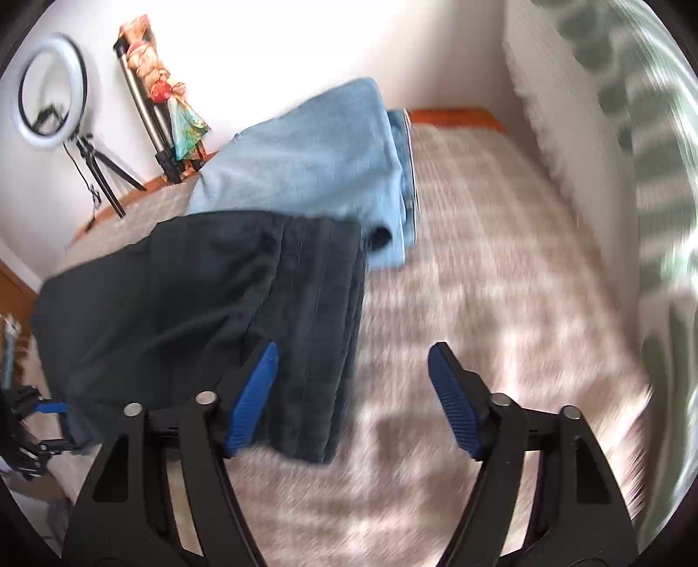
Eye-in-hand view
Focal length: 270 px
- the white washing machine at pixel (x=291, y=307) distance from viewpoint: not in the image
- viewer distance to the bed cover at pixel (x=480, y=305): 0.168 meters
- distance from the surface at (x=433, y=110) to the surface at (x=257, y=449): 0.482 meters
